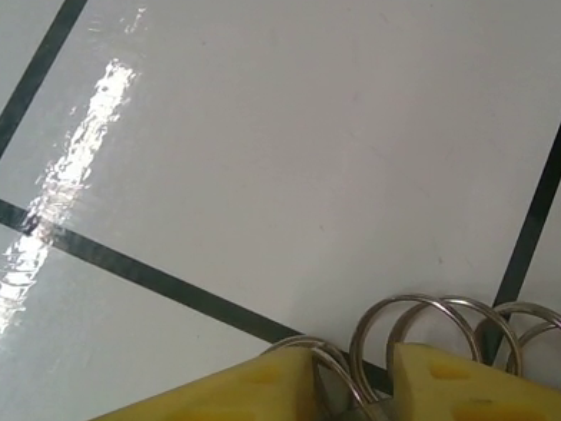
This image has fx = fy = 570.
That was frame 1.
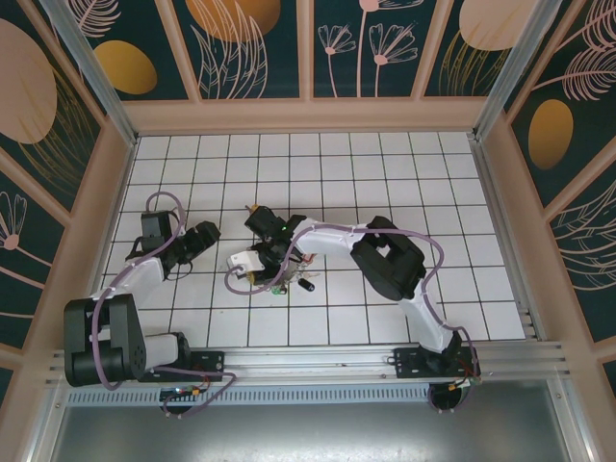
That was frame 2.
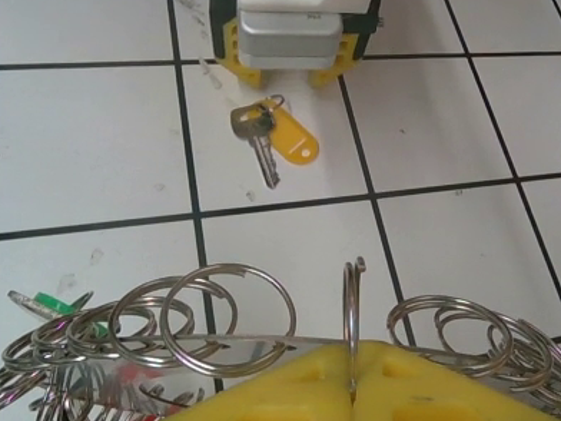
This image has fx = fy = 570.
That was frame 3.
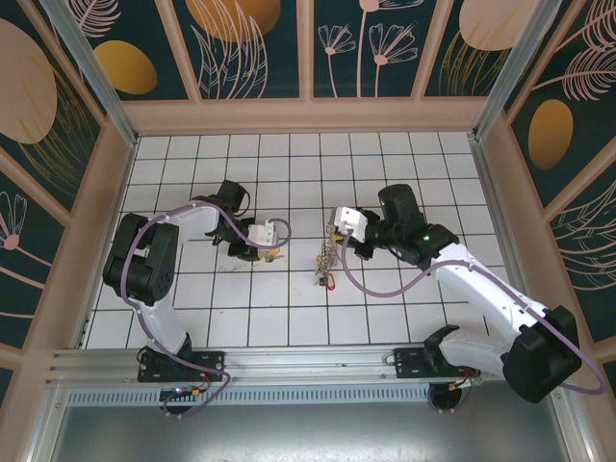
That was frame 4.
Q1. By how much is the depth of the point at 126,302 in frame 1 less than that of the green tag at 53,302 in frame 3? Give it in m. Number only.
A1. 0.167

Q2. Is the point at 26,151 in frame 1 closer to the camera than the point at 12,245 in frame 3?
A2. yep

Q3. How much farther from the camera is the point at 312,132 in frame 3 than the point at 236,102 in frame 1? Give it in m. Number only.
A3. 0.226

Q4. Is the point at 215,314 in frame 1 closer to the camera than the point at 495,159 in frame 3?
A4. yep

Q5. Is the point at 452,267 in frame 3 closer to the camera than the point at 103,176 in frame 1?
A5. nope

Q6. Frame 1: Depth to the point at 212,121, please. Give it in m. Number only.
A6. 0.110

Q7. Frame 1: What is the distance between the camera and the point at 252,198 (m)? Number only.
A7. 0.108

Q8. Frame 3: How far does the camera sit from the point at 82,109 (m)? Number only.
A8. 0.318

